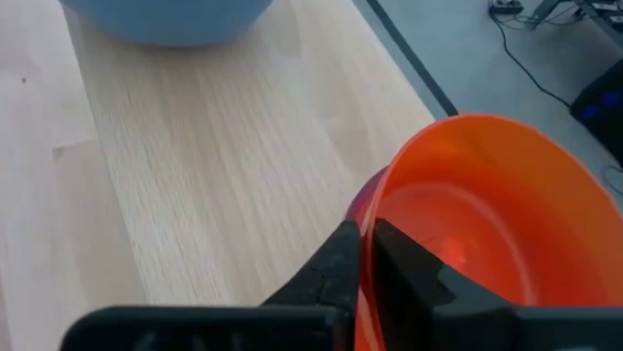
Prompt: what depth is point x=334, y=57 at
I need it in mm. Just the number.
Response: 235

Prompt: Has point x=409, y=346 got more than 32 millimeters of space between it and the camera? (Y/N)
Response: Y

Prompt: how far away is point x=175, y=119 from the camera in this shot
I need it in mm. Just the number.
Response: 187

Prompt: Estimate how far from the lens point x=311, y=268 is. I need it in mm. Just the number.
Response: 73

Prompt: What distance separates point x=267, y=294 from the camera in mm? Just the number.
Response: 157

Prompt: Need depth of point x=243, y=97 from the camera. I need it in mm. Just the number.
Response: 203

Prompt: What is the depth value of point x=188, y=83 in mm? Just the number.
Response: 200

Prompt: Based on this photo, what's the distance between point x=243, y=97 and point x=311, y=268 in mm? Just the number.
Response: 150

